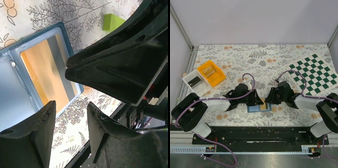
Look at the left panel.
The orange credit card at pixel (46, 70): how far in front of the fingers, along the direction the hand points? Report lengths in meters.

0.035

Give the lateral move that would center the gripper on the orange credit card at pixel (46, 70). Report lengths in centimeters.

left: 2.6

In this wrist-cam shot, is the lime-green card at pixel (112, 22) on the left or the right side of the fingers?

right

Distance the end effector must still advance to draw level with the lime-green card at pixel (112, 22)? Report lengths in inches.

5.6

